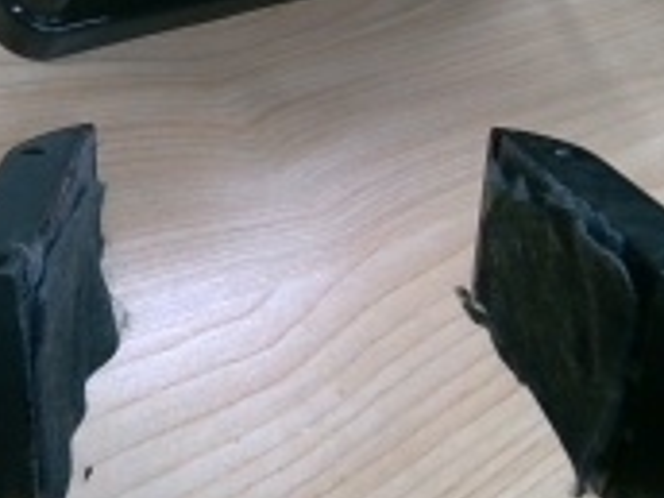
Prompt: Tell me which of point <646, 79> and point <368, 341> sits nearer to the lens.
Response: Point <368, 341> is in front.

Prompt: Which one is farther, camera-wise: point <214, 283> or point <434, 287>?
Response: That's point <434, 287>.

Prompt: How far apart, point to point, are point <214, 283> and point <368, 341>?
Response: Close to 48mm.

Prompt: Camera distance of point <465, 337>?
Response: Approximately 260mm.

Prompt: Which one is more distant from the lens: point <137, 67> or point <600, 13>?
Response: Point <600, 13>, by depth.

